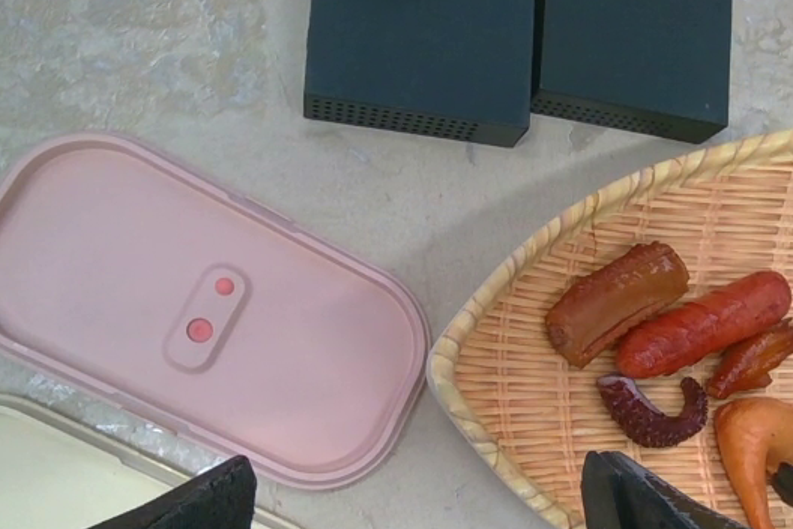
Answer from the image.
What's the depth of the red sausage at (x=738, y=308) in this frame? No need to be exact. About 0.30 metres
I'm wondering whether the red sausage at (x=738, y=308) is less wide than 0.06 metres. Yes
Find the distance between the wicker tray at (x=726, y=200) and the red sausage at (x=738, y=308). No need to be exact. About 0.06 metres
please estimate depth for the wicker tray
No need to be exact. About 0.31 metres
